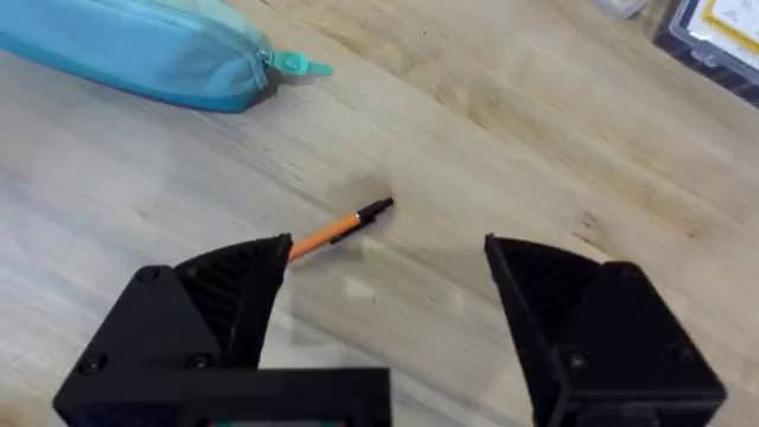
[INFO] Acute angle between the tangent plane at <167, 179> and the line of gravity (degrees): 90
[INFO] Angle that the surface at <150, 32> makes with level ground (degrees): 61
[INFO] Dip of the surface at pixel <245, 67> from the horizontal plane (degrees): 65
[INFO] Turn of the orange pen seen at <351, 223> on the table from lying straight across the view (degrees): 28
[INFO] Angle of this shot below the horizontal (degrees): 83
